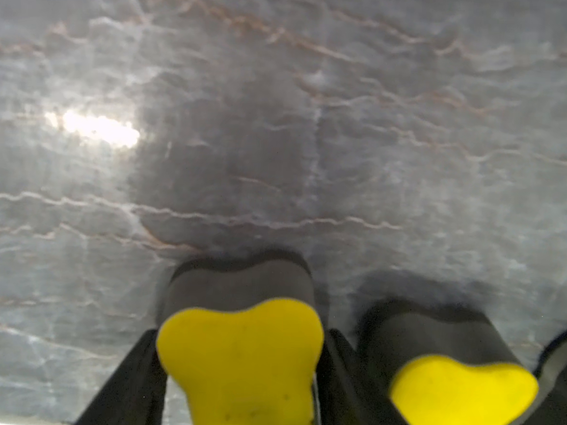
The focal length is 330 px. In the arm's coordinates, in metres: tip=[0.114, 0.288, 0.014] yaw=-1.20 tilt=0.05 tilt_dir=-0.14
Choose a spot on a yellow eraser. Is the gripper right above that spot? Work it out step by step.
Yellow eraser: pixel (244, 391)
Going straight down, the gripper lands at: (240, 352)
Offset right in the image ≈ 0.000 m
Offset up in the image ≈ 0.006 m (measured parallel to the ground, though from here the point appears below the landing spot)
Image right, in the arm's axes = (cos(yaw), sin(yaw)) = (cos(-1.20), sin(-1.20)) = (0.362, -0.932)
Image up, in the arm's axes = (-sin(yaw), cos(yaw)) = (0.932, 0.362)
Move = offset right × image right + offset up × image up = 0.000 × (0.362, -0.932) + 0.006 × (0.932, 0.362) = (0.006, 0.002) m
Goal = tip + move = (0.114, 0.288) + (0.006, 0.002) = (0.120, 0.290) m
Distance to move = √(0.006² + 0.002²) = 0.006 m
Lined up (within 0.02 m)? 0.006 < 0.02, so yes
